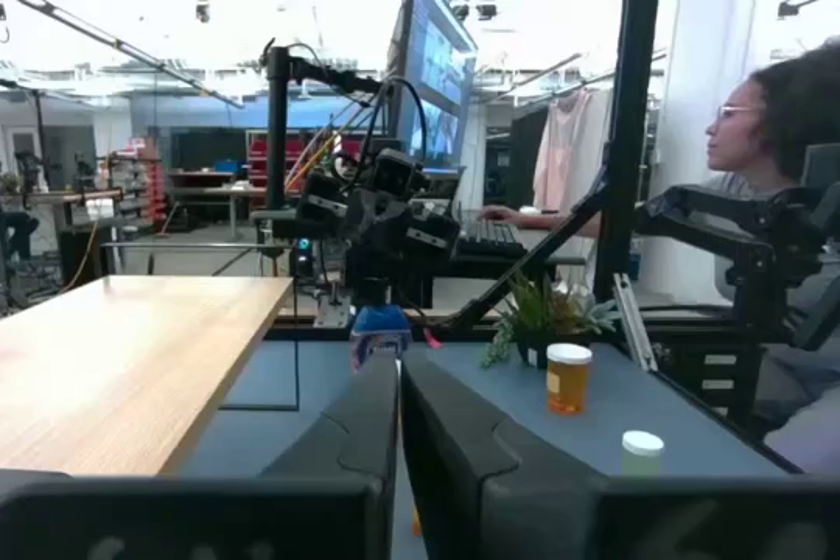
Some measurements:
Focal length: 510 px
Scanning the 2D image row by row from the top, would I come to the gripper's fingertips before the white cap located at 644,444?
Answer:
yes
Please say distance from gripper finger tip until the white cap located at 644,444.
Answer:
roughly 34.3 cm
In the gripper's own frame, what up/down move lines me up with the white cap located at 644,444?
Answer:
18.0 cm down
